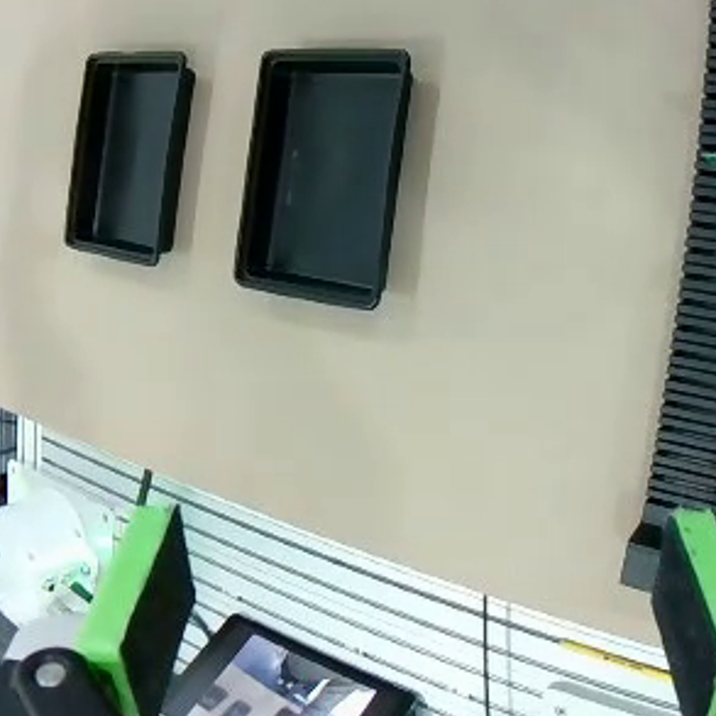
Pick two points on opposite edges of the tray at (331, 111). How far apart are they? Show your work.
True span ~ 19.1 cm
Opposite edges: (307, 299), (339, 49)
Span in pixels = sqrt((339 - 307)**2 + (299 - 49)**2) = 252 px
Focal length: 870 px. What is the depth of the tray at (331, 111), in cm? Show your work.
Distance = focal length * true span / span in pixels = 870 * 19.1 / 252 = 65.9 cm
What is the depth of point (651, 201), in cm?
54.7
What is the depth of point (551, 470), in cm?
58.6
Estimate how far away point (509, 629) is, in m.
0.751
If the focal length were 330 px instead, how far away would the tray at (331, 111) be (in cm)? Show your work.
Distance = focal length * true span / span in pixels = 330 * 19.1 / 252 = 25.0 cm
